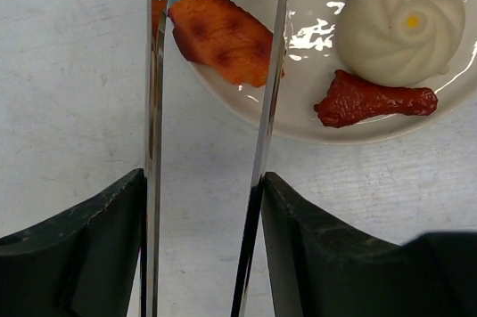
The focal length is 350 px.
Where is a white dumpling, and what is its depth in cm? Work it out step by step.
Position in the image: (399, 27)
Endpoints: (347, 3), (456, 49)
Size in the image = √((456 - 347)² + (49 - 3)²) = 118 px
Actual size ≈ 5.7 cm
Distance = focal length × actual size / size in the image = 350 × 5.7 / 118 = 16.9 cm
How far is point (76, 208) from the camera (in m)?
0.101
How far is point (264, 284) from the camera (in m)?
0.249
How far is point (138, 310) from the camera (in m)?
0.276
